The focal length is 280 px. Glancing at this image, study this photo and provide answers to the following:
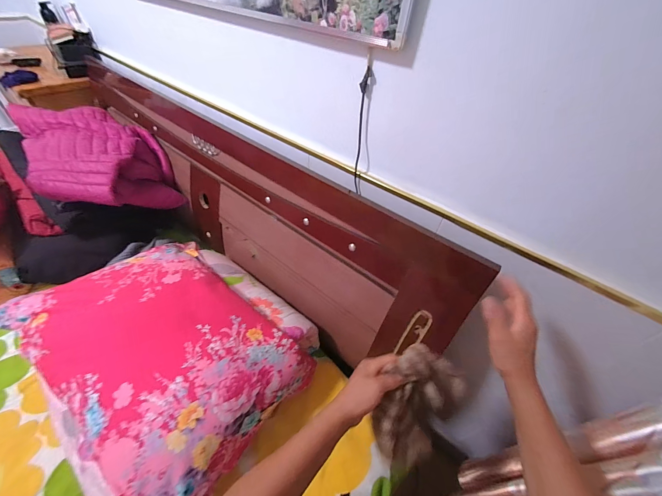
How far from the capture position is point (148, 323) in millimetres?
627

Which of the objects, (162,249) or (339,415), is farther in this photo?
(162,249)

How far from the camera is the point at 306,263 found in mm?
814

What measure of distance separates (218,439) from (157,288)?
0.373 m

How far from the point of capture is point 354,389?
1.264 feet

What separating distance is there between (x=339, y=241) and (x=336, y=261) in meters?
0.063

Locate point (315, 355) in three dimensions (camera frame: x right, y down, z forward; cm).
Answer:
(-4.9, 34.3, 88.8)

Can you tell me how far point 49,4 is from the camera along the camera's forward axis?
4.364 feet

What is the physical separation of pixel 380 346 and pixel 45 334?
29.80 inches

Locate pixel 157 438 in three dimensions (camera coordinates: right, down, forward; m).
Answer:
(-0.321, 0.351, 0.514)

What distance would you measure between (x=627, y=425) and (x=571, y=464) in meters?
0.238

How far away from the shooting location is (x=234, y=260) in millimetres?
1064

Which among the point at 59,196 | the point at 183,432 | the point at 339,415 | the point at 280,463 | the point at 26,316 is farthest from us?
the point at 59,196

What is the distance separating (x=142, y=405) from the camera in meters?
0.535

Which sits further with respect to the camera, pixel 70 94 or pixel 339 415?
pixel 70 94

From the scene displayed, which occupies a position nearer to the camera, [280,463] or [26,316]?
[280,463]

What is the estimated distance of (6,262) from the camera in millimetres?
885

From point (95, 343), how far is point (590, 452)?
38.71 inches

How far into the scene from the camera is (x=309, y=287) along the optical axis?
84.3 centimetres

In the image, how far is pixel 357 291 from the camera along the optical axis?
71.8cm

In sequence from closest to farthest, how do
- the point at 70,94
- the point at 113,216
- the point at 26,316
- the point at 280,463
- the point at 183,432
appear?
1. the point at 280,463
2. the point at 183,432
3. the point at 26,316
4. the point at 113,216
5. the point at 70,94

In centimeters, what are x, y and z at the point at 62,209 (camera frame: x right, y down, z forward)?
(-86.3, -12.3, 89.7)

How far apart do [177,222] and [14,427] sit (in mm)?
748
